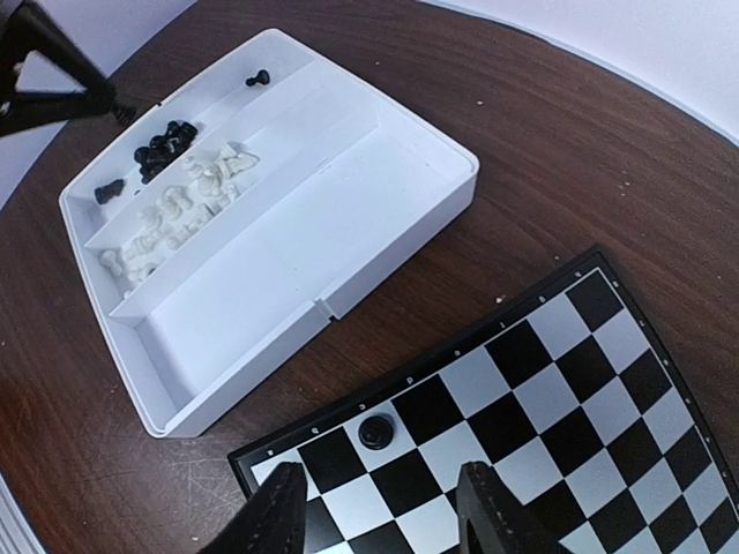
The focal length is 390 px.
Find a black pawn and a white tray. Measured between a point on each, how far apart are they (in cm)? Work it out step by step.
Black pawn: at (375, 429), depth ≈ 20.8 cm
White tray: at (355, 181), depth ≈ 29.2 cm
Difference across the image ≈ 15.8 cm
Depth difference = 29.2 - 20.8 = 8.4 cm
Distance = sqrt(difference across the image^2 + depth difference^2) = sqrt(15.8^2 + 8.4^2) = 17.9 cm
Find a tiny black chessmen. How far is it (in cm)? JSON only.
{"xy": [165, 147], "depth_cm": 32.7}
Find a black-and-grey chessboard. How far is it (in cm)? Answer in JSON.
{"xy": [562, 392], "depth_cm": 20.6}
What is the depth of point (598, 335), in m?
0.215
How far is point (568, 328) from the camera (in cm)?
22.0
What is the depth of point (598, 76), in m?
0.318
